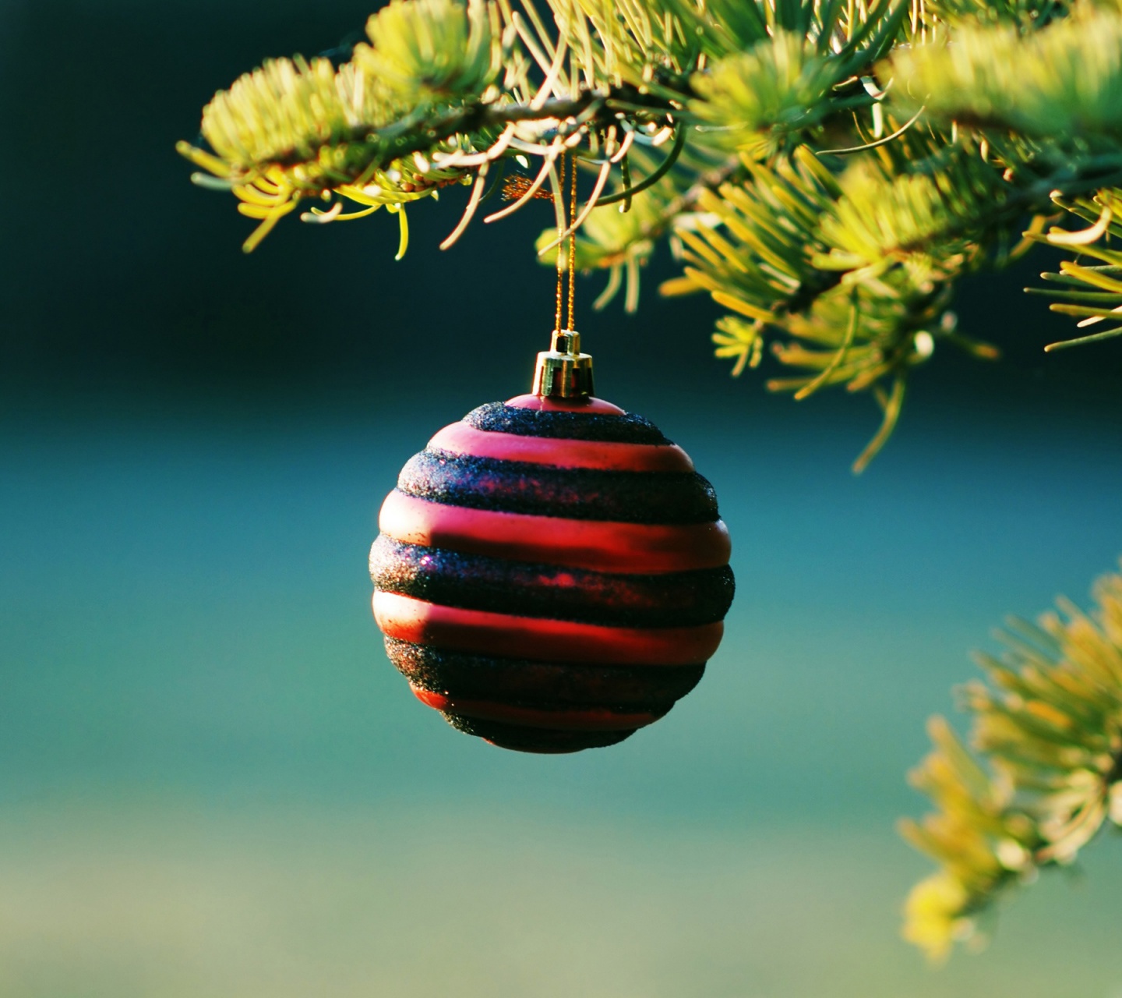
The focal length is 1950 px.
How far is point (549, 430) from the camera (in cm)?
34.1
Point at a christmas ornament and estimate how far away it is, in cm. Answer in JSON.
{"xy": [550, 564], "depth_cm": 32.4}
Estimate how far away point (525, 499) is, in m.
0.329
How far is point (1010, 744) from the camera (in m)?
0.242
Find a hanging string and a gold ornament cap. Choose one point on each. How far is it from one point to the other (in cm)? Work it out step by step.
Hanging string: at (571, 238), depth ≈ 32.9 cm
Gold ornament cap: at (563, 368), depth ≈ 35.6 cm
Difference across the image ≈ 2.0 cm
Depth difference = 35.6 - 32.9 = 2.7 cm
Straight-line distance = √(difference across the image² + depth difference²) = √(2.0² + 2.7²) = 3.4 cm
